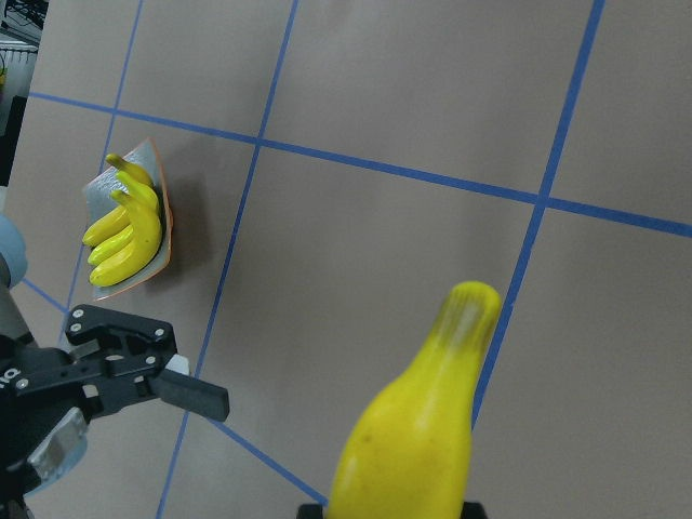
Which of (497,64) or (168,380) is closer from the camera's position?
(168,380)

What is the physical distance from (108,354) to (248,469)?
0.459 meters

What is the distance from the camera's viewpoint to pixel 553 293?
0.464 meters

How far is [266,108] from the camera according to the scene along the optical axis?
2.314 ft

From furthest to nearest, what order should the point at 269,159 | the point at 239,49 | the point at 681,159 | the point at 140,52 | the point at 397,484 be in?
the point at 140,52 > the point at 239,49 > the point at 269,159 > the point at 681,159 > the point at 397,484

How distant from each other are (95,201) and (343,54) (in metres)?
0.498

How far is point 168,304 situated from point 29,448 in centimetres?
57.5

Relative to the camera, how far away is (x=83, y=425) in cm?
24.8

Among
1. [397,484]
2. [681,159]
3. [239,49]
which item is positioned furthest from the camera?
[239,49]

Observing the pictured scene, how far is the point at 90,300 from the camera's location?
0.930m

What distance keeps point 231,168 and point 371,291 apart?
1.003 feet

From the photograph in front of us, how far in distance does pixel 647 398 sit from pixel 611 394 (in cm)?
2.7

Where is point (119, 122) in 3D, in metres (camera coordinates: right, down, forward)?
(-0.421, -0.251, 0.927)

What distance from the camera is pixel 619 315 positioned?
0.431 metres

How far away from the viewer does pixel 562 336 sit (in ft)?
1.495

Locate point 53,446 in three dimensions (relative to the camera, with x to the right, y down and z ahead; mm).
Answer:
(-139, 90, 237)

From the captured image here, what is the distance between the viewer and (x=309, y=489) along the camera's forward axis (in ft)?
1.985

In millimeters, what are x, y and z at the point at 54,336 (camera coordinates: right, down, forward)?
(-583, 158, 996)

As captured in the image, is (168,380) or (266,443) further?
(266,443)

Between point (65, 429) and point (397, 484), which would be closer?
point (397, 484)

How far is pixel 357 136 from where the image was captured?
0.609m

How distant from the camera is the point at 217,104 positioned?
0.767 metres

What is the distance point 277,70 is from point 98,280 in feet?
1.369
